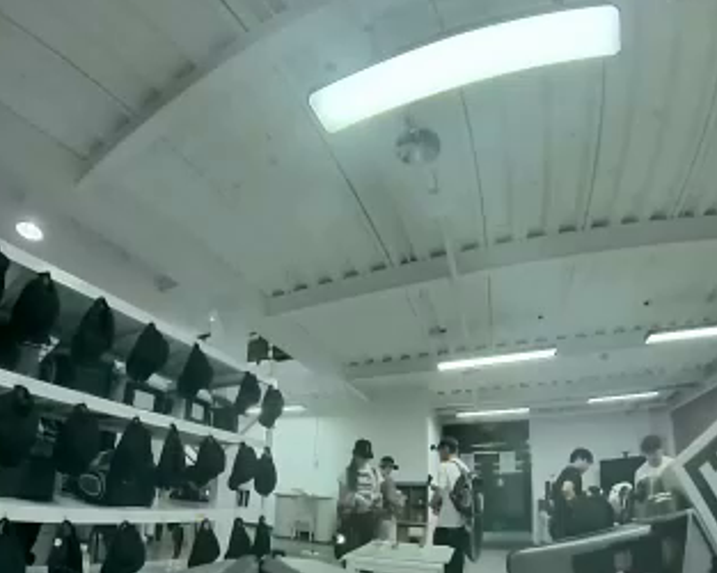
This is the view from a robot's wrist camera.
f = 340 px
**Question:** Please tell me the depth of the point at (221, 283) as seen from the camera. Measure in meters. Return JSON.
**Answer:** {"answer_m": 2.74}

**Question:** Camera distance of the point at (340, 372)? Measure in meters. Return JSON.
**Answer:** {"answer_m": 4.47}

**Question:** Checking: how far is the point at (544, 471) from my camera right now? Measure in meters. Return JSON.
**Answer:** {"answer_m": 4.70}

**Question:** Camera distance of the point at (381, 356)? Measure in meters. Return JSON.
**Answer:** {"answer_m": 4.49}

**Question:** Which is farther away in this picture, the point at (239, 312) or the point at (484, 344)? Return JSON.
**Answer:** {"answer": "point at (484, 344)"}

**Question:** At what distance from the camera does the point at (147, 111) appear? Measure in meters. Return JSON.
**Answer:** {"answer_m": 1.47}

**Question:** Judging from the image, how far is the point at (239, 312) from the point at (147, 111)? Measure in meters. Return JSON.
**Answer:** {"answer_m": 1.72}

